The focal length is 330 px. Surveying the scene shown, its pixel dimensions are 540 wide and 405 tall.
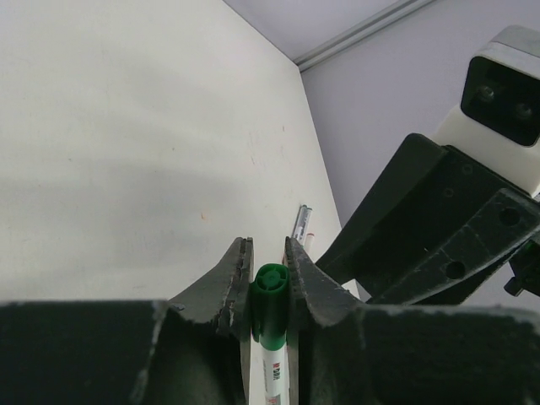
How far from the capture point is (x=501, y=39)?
0.479 ft

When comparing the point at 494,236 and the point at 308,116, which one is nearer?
the point at 494,236

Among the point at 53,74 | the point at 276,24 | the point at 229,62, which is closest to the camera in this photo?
the point at 53,74

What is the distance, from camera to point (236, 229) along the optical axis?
39.3 centimetres

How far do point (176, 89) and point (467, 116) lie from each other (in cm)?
30.7

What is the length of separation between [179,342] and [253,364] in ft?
1.109

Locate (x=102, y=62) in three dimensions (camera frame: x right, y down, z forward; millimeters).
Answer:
(-153, -130, 298)

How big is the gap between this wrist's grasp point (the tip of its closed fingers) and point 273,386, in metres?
0.071

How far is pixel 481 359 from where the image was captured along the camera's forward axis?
1.19 inches

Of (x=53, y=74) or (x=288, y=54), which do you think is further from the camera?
(x=288, y=54)

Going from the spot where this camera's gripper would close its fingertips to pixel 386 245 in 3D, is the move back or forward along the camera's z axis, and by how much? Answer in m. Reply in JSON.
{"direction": "forward", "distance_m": 0.026}

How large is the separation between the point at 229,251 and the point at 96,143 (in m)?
0.205

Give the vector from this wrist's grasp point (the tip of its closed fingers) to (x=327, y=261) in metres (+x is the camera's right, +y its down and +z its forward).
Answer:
(0.029, 0.010, 0.021)

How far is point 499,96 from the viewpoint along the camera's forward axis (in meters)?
0.153

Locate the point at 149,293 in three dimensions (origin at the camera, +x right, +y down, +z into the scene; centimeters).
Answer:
(-9.9, 7.2, 27.0)

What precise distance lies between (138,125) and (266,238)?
0.212m

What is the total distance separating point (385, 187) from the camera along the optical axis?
176 millimetres

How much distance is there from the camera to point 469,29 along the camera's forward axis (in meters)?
0.627

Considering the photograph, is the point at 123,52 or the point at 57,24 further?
the point at 123,52

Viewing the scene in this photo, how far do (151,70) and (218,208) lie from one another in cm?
16.4

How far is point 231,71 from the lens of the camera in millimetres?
499

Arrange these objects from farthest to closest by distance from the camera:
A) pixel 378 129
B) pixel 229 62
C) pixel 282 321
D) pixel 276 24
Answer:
pixel 378 129 → pixel 276 24 → pixel 229 62 → pixel 282 321

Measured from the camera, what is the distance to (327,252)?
6.81 inches

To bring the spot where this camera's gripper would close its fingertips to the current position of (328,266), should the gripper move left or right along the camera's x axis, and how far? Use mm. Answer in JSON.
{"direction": "right", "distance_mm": 30}

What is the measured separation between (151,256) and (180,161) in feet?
0.367

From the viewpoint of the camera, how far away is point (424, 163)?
166mm

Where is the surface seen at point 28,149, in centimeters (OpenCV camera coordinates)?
(-16.5, -3.8, 22.3)
